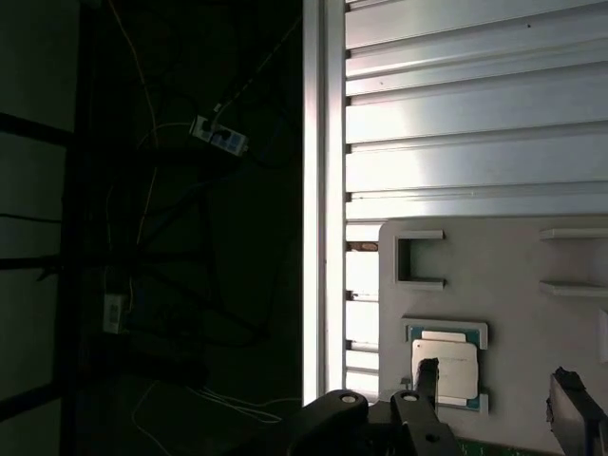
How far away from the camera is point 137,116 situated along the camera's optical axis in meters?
1.413

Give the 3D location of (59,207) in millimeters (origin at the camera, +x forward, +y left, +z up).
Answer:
(1388, 904, 103)

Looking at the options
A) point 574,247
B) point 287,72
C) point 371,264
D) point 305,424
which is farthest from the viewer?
point 287,72

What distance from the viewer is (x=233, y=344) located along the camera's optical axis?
1.215 m

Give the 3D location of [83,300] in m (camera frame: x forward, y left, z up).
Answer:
(1.516, 0.889, -0.265)

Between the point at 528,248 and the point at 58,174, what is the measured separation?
1566 mm

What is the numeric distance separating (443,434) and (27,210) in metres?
1.543

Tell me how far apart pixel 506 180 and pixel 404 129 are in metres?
0.076

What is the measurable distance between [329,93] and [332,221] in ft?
0.318

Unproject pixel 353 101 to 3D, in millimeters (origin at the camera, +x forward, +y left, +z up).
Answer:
(285, -39, 102)

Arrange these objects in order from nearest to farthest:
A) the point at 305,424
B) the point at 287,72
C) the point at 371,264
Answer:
the point at 305,424 < the point at 371,264 < the point at 287,72

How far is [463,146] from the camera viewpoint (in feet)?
0.828

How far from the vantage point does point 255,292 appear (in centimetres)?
118.5

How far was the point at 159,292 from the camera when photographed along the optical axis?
1.354 metres

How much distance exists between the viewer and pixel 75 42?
1429 mm

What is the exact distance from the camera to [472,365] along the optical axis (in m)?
0.234

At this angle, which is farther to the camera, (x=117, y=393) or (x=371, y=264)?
(x=117, y=393)

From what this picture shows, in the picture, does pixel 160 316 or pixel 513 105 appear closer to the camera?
pixel 513 105

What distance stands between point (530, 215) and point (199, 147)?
120.1cm

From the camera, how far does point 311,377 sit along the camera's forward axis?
288 mm

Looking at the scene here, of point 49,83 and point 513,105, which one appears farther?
point 49,83

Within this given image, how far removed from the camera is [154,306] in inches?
53.68

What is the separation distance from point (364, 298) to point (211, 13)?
133.1 cm
